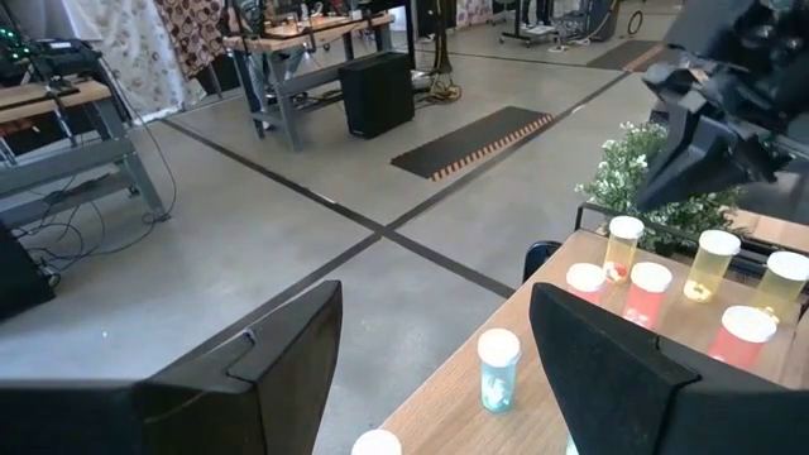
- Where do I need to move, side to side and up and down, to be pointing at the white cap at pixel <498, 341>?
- Right 2.0 in, then down 4.3 in
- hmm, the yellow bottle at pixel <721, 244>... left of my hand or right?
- Right
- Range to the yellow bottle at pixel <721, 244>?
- Approximately 13.4 in
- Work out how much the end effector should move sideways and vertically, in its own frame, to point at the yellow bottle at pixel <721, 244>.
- Right 10.0 in, then down 2.8 in
